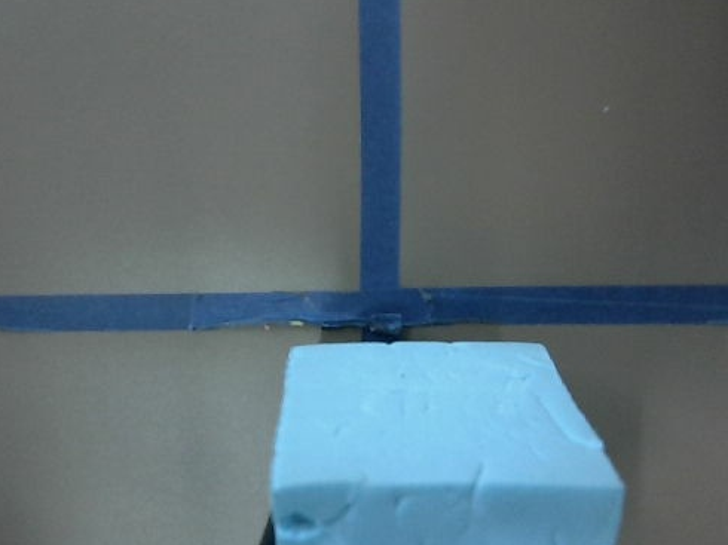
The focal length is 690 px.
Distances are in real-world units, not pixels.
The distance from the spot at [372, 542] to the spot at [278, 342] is 77 millimeters.
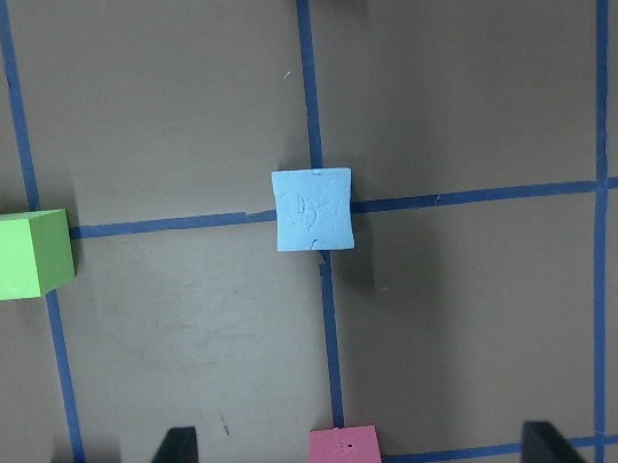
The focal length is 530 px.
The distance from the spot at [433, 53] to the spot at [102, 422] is 432 millimeters.
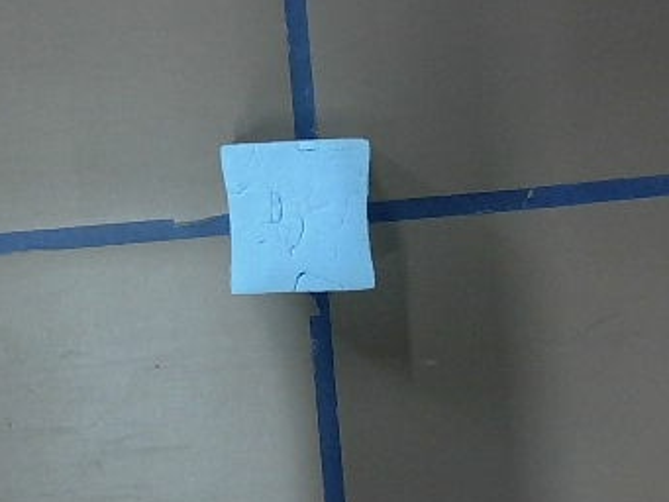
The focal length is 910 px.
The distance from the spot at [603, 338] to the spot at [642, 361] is 22 millimeters.
